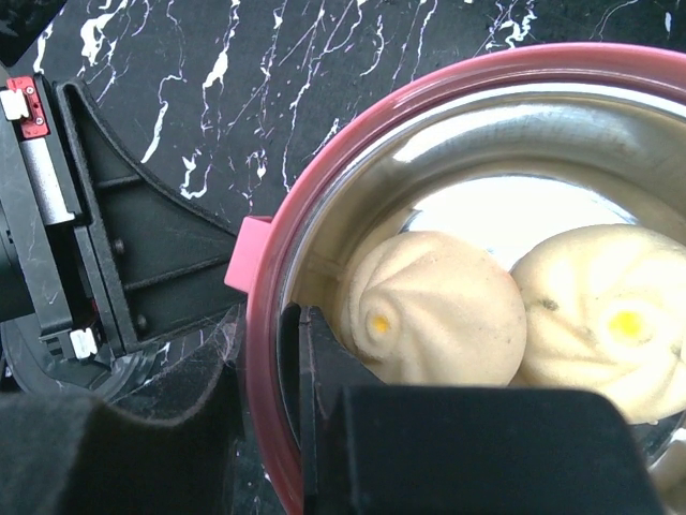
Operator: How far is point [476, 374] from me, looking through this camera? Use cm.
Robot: Around 12 centimeters
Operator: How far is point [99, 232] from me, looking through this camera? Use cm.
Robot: Around 15 centimeters
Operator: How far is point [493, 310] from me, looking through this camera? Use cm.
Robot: Around 13 centimeters
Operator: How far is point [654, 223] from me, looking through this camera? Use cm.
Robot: Around 14 centimeters
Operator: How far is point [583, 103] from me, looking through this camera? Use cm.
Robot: Around 12 centimeters
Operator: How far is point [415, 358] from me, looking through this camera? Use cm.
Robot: Around 13 centimeters
